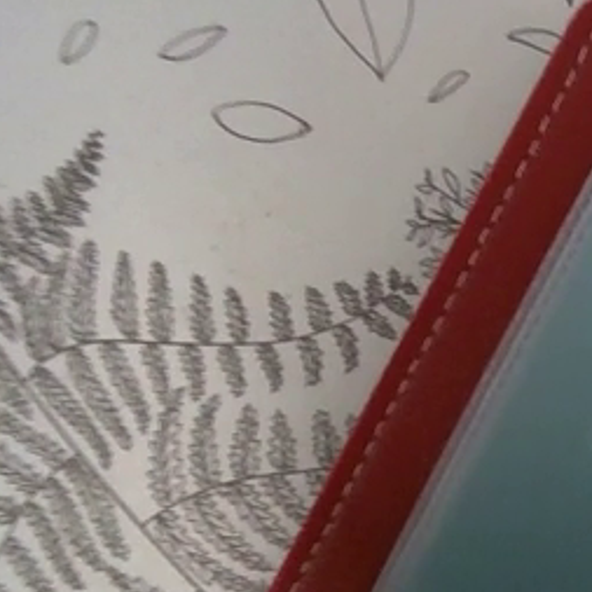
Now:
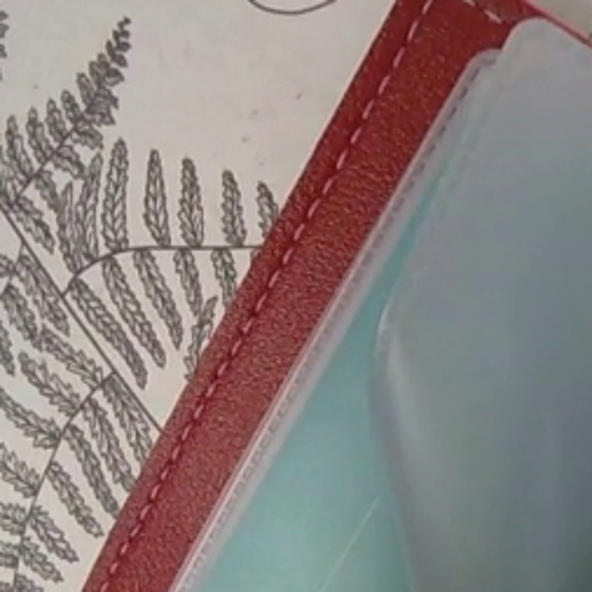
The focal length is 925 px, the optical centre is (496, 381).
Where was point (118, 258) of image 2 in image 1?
[83, 349]
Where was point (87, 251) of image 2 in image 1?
[51, 341]
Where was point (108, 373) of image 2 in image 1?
[72, 454]
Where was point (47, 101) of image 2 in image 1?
[12, 200]
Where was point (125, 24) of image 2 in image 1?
[96, 136]
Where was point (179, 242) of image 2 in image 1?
[146, 336]
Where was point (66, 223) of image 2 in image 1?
[30, 314]
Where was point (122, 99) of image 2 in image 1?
[92, 204]
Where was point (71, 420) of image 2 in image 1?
[30, 498]
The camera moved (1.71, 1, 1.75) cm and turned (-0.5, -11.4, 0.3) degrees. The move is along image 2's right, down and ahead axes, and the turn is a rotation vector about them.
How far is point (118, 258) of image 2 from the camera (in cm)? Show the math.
Same point in image 1: (83, 349)
Lens distortion: small
Corrected for the turn = (83, 349) rotated by (0.5, 11.4, -0.3) degrees = (288, 345)
Parallax in x = 288 − 118 = 170 px
Pixels from centre = 288 − 496 = -208 px
Depth = (focal length × move right − pixels from centre × move ahead) ÷ parallax = (925 × 1.71 − (-208) × 1.75) ÷ 170 = (1581.75 − (-364)) ÷ 170 = 1945.75 ÷ 170 = 11.4 cm
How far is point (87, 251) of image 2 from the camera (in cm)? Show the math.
Same point in image 1: (51, 341)
Lens distortion: small
Corrected for the turn = (51, 341) rotated by (0.5, 11.4, -0.3) degrees = (260, 338)
Parallax in x = 260 − 87 = 173 px
Pixels from centre = 260 − 496 = -236 px
Depth = (focal length × move right − pixels from centre × move ahead) ÷ parallax = (925 × 1.71 − (-236) × 1.75) ÷ 173 = (1581.75 − (-413)) ÷ 173 = 1994.75 ÷ 173 = 11.5 cm
